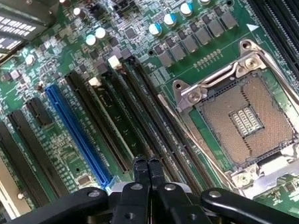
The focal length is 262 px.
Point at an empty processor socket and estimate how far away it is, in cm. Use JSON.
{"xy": [247, 122], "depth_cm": 18.9}
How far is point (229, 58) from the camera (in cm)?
18.9
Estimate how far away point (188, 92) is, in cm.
19.1
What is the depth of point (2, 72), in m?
0.226
